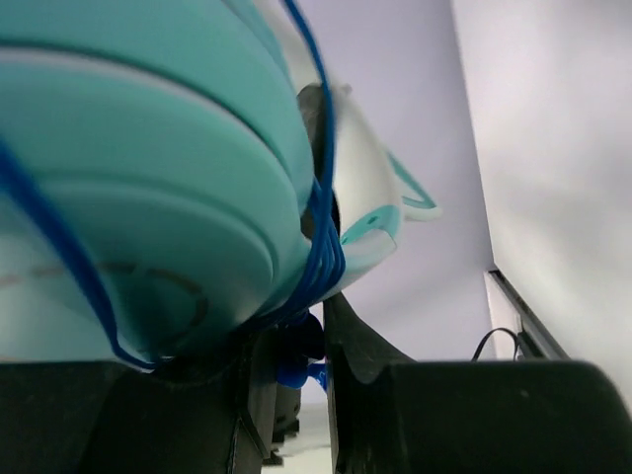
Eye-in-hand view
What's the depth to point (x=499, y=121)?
40.8 cm or so.
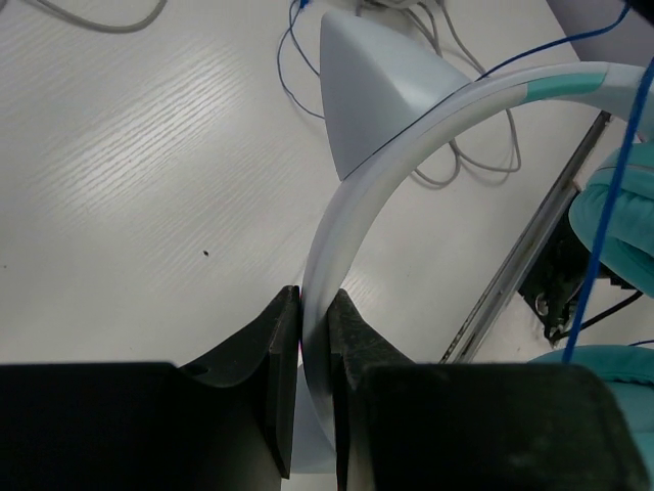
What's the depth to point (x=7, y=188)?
27.6 cm or so.
